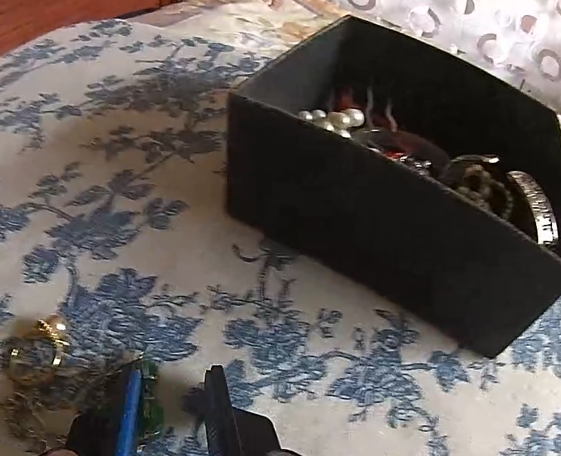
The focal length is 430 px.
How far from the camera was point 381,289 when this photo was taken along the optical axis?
0.513 ft

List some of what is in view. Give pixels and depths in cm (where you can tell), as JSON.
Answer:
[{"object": "gold ring", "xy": [38, 352]}, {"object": "black jewelry box", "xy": [391, 218], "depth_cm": 13.5}]

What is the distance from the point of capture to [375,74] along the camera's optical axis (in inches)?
8.85

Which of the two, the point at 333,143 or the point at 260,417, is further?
the point at 333,143

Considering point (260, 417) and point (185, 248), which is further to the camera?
point (185, 248)

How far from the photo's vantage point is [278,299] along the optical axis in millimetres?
152

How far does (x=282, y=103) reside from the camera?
174 millimetres

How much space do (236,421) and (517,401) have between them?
11.9cm

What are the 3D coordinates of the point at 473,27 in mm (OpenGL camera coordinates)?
(931, 914, -1651)

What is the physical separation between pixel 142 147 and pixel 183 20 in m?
0.875

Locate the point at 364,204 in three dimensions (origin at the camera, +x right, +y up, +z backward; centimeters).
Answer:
(2.8, 0.8, -13.7)

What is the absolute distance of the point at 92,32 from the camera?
30.2cm

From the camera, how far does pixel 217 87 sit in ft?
0.819

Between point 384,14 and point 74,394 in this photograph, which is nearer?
point 74,394

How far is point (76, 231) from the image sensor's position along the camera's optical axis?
0.158 meters

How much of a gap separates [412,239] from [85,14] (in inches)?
42.70

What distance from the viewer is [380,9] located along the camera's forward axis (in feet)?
5.916

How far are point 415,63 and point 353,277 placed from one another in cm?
12.9
